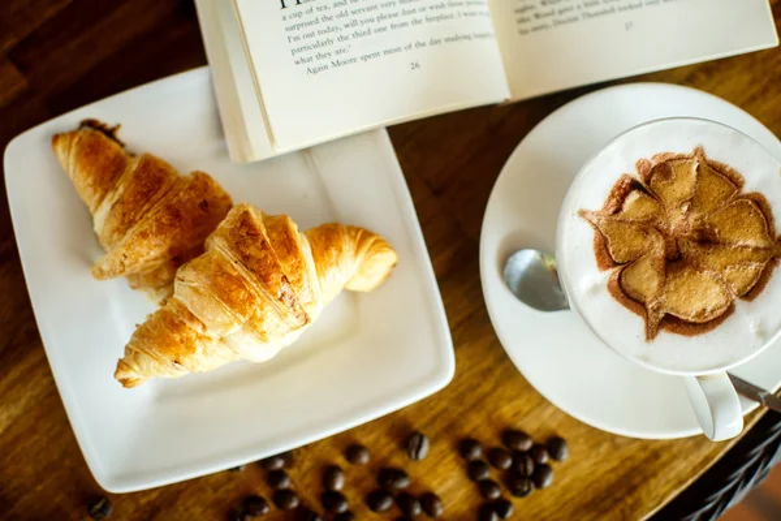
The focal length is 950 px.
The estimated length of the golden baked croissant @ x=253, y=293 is 12.1 centimetres.
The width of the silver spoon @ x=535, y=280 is 2.3 centimetres.
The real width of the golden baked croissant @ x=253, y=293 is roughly 5.7 centimetres.
